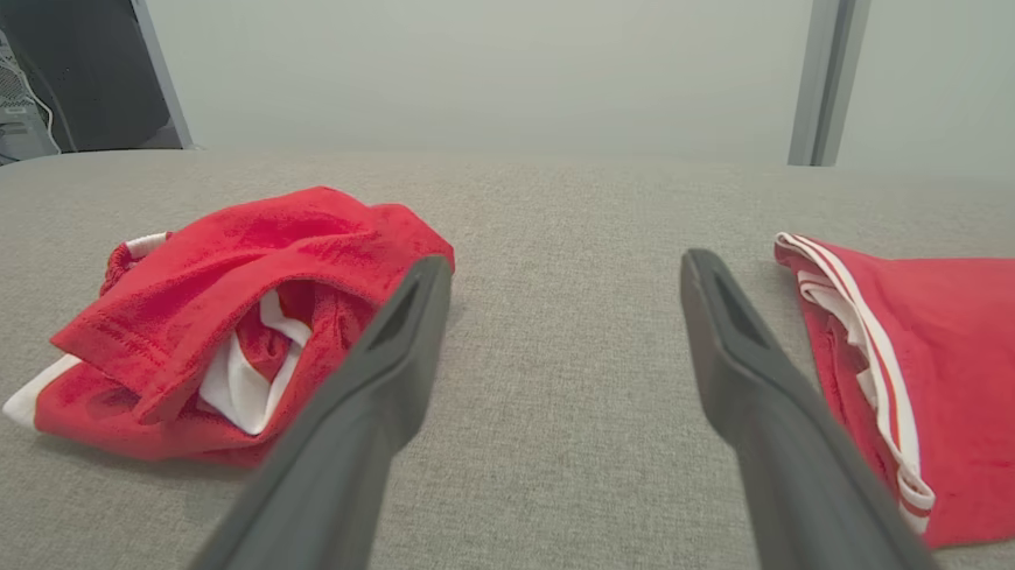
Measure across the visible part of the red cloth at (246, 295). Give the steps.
Physical size ≈ 14.1 cm
Opposite edges: (98, 446), (346, 194)
Size in the image = √((346 − 98)² + (446 − 194)²) = 354 px
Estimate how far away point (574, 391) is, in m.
0.264
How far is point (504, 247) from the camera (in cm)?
37.1
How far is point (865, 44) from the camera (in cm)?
72.8
